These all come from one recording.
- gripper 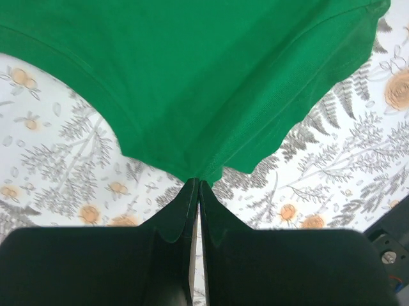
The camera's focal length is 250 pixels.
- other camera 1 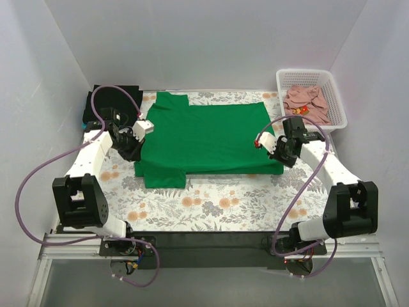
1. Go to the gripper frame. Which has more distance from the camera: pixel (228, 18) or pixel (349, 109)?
pixel (349, 109)
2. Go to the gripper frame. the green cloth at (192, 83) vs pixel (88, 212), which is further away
pixel (88, 212)
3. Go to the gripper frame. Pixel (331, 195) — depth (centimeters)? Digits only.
28.6
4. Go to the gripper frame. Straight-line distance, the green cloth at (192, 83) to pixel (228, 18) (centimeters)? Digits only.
6.2
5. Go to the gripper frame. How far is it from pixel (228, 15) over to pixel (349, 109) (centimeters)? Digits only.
15.3
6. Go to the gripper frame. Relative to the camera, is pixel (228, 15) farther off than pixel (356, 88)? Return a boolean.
False
